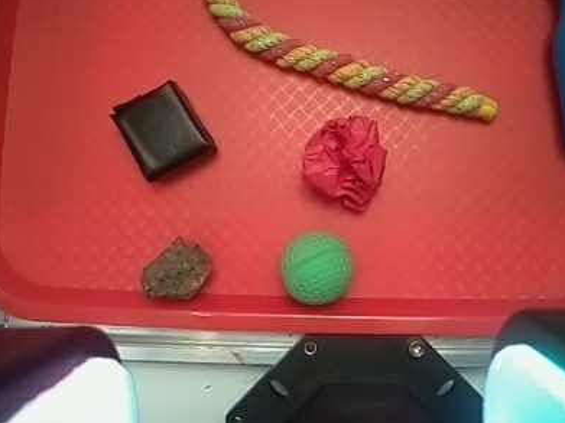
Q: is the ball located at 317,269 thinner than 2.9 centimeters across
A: Nope
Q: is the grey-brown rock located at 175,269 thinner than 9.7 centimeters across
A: Yep
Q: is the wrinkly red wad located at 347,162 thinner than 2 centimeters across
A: Nope
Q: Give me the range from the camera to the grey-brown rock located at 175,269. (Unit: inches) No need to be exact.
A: About 11 inches from the camera.
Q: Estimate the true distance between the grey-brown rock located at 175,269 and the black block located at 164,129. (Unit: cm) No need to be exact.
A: Best guess: 8 centimeters.
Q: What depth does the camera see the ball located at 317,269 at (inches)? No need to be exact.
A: About 10 inches from the camera.
